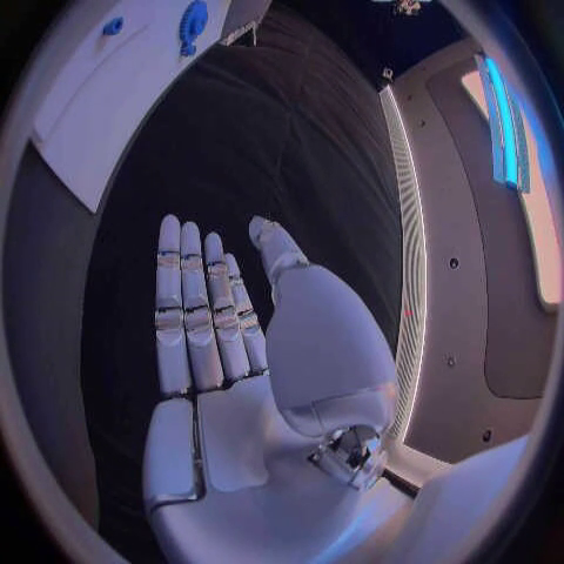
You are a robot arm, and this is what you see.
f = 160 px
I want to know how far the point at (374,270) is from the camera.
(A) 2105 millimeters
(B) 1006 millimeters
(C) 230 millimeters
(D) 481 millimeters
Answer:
B
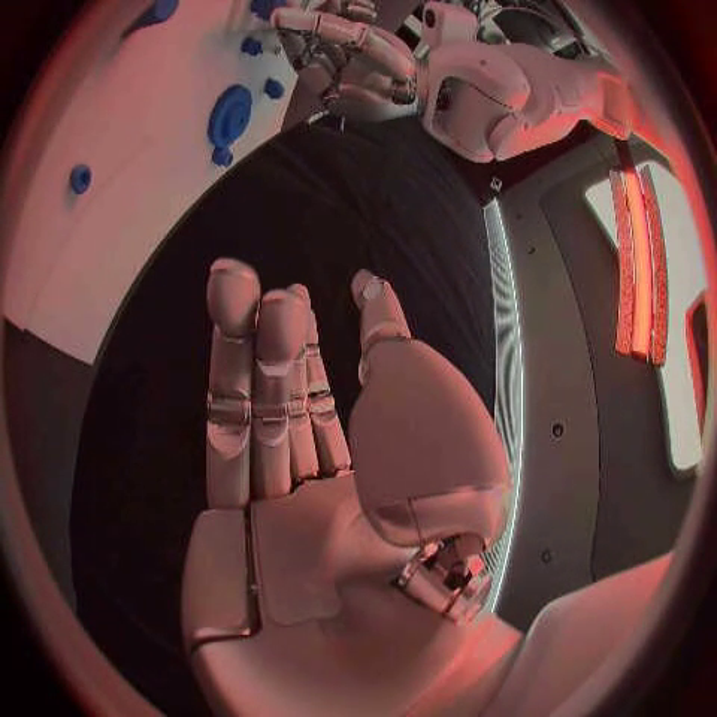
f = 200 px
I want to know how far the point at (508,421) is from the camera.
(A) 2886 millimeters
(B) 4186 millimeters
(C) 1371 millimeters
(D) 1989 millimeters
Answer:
C
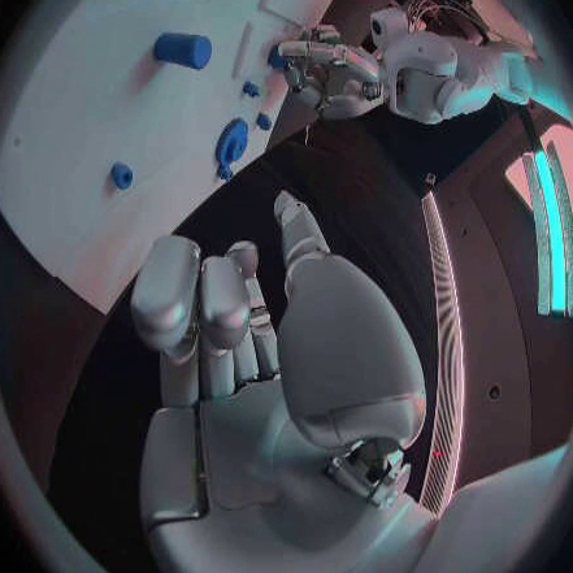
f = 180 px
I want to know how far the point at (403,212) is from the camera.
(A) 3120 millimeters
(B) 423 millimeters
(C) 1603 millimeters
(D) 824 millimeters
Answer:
C
